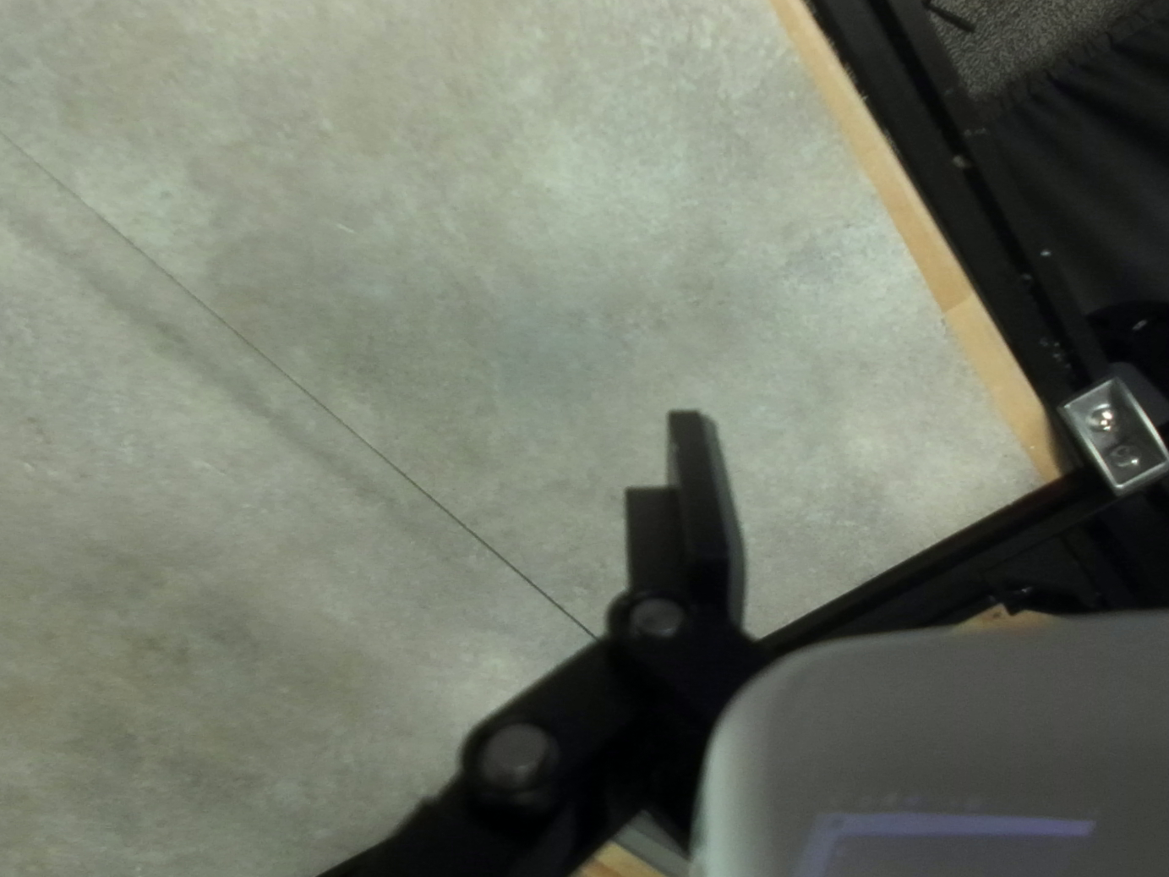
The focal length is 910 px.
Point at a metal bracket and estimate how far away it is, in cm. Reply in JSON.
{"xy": [1103, 412], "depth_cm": 28.2}
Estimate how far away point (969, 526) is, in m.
0.309
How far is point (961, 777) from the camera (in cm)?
6.9
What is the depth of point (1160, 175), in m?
0.800
